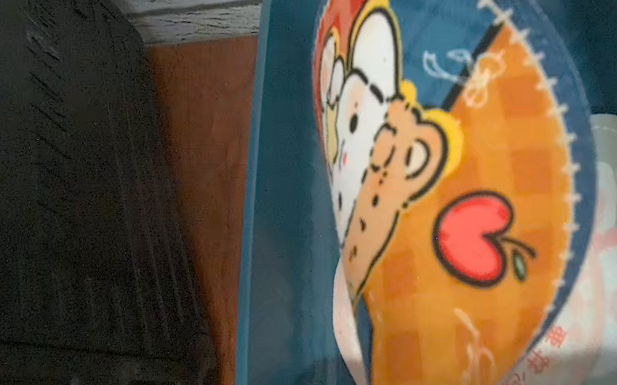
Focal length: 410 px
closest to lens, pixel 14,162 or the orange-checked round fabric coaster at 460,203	the orange-checked round fabric coaster at 460,203
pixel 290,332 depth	276 mm
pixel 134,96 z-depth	392 mm
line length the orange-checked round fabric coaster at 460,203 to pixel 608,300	213 mm
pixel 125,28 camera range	447 mm
